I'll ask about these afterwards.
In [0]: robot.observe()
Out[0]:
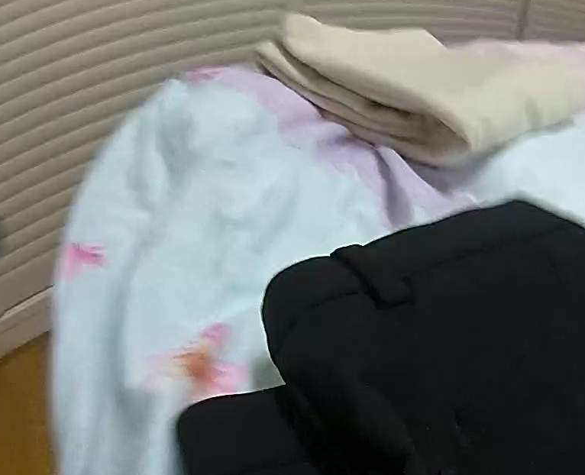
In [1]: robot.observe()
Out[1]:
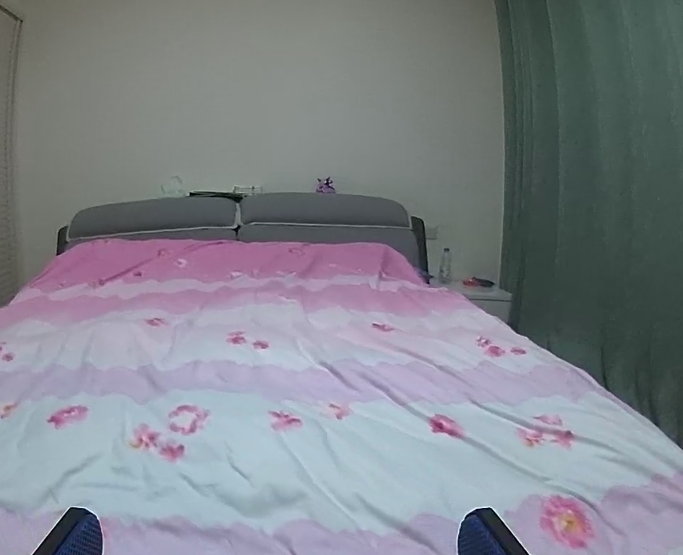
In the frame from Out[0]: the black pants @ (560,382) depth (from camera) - 5.1in
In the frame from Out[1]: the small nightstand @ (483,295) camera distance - 99.4in
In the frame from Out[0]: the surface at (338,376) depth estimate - 5.5in
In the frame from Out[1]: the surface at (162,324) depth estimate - 37.3in
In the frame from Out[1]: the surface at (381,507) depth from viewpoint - 17.4in
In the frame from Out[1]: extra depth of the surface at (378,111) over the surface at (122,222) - 17.7in
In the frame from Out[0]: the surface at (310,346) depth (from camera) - 6.1in
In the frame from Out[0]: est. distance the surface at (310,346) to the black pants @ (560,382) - 3.4in
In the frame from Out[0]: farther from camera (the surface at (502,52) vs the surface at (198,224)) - the surface at (502,52)
